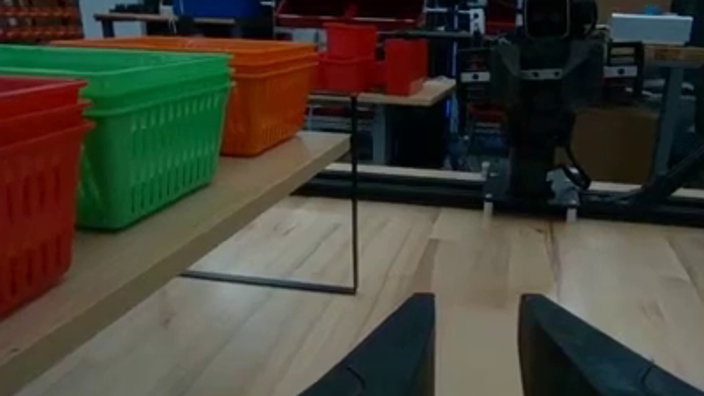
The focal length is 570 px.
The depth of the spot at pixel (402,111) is 10 ft.
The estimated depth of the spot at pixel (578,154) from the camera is 8 ft.
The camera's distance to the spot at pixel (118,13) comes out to 16 ft.
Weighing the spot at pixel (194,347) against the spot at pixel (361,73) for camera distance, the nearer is the spot at pixel (194,347).
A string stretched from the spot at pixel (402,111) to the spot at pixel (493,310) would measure 8 ft.
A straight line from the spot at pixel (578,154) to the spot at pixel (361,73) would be 3 ft long.
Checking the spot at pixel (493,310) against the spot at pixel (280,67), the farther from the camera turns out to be the spot at pixel (493,310).
